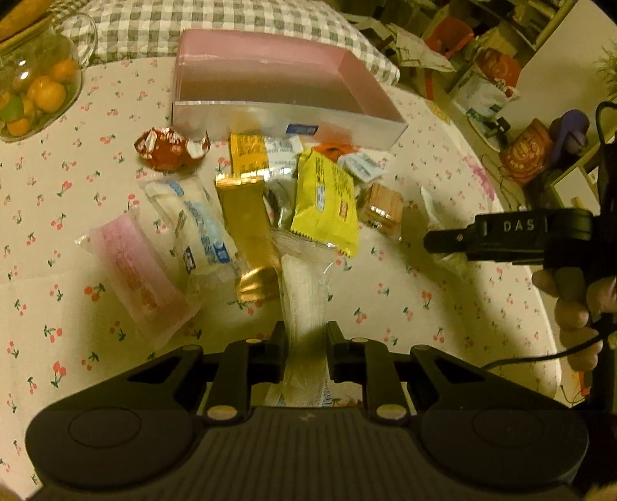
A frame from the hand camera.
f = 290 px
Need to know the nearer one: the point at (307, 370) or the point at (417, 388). In the comparison between the point at (307, 370) and the point at (417, 388), the closer to the camera is the point at (417, 388).
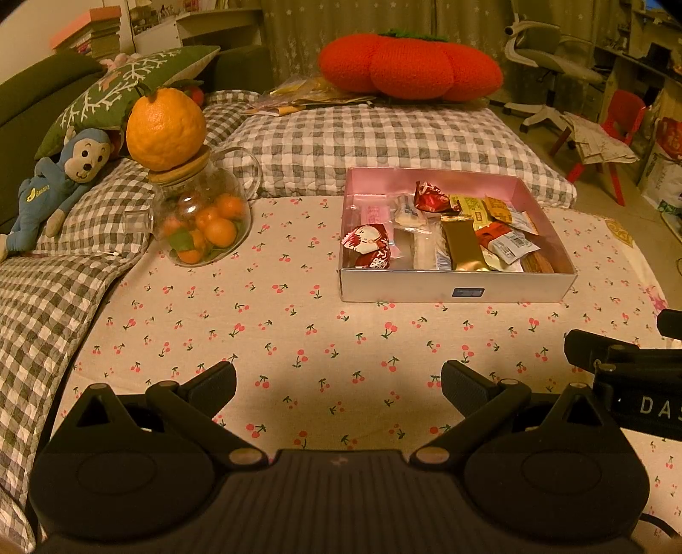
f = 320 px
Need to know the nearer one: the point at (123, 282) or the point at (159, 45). In the comparison between the point at (123, 282) and the point at (159, 45), the closer to the camera is the point at (123, 282).
